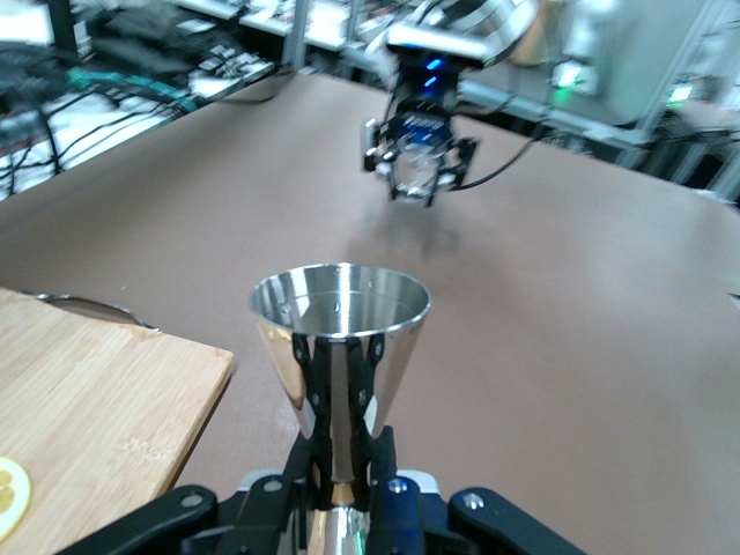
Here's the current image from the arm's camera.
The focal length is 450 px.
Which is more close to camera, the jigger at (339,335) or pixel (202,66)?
the jigger at (339,335)
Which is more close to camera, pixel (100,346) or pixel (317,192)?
pixel (100,346)
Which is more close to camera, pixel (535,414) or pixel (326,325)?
pixel (326,325)
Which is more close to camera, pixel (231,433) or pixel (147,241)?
pixel (231,433)
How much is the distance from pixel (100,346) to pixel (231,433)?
about 11.4 cm
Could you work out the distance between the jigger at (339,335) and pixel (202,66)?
about 105.7 cm
